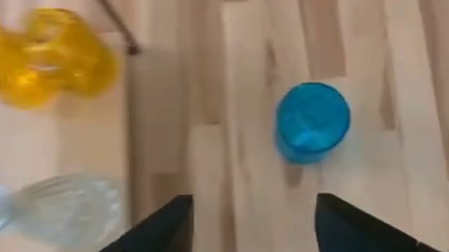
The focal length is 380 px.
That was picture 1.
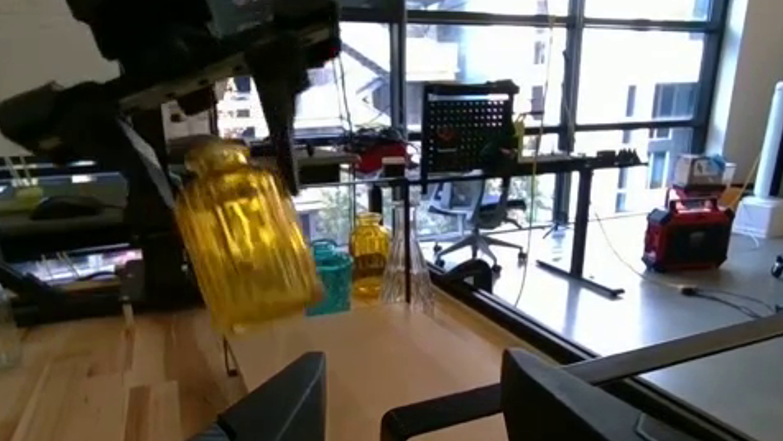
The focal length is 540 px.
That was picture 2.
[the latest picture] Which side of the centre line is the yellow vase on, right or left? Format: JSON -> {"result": "left"}
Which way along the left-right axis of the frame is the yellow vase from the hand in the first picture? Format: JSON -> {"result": "left"}
